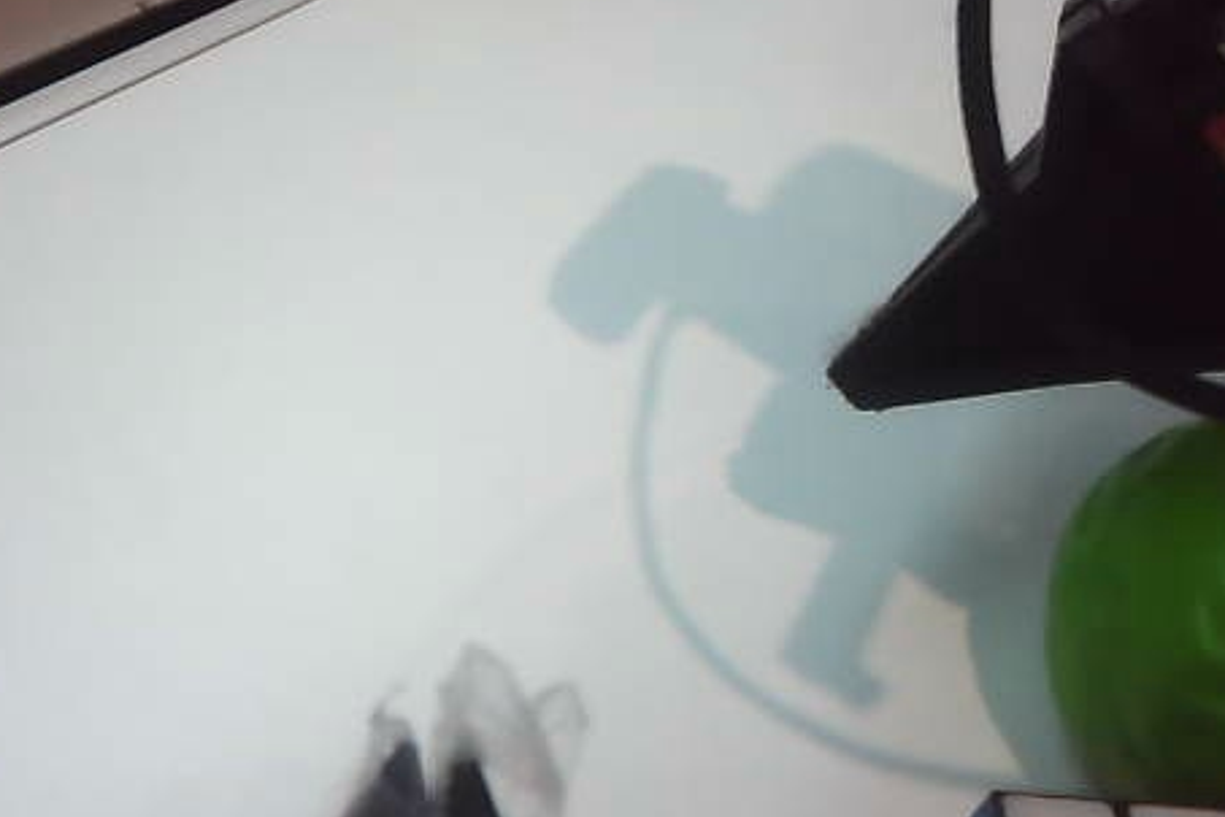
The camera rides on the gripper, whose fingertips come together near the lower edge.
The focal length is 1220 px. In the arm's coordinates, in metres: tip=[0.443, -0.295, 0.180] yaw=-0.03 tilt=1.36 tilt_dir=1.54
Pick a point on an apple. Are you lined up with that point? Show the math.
Apple: pixel (1218, 599)
Going straight down, the gripper lands: below the picture
Gap right in the picture ≈ 0.123 m
Gap up in the picture ≈ 0.079 m
Picture right, in the arm's axes = (cos(yaw), sin(yaw)) = (cos(-0.03), sin(-0.03)) = (1.000, -0.030)
Picture up, in the arm's axes = (-sin(yaw), cos(yaw)) = (0.030, 1.000)
Move = gap right × picture right + gap up × picture up = 0.123 × (1.000, -0.030) + 0.079 × (0.030, 1.000) = (0.125, 0.075) m
Goal = tip + move = (0.443, -0.295) + (0.125, 0.075) = (0.568, -0.220) m
Length of the move = √(0.125² + 0.075²) = 0.146 m
Lined up (within 0.02 m)? 0.146 ≥ 0.02, so no
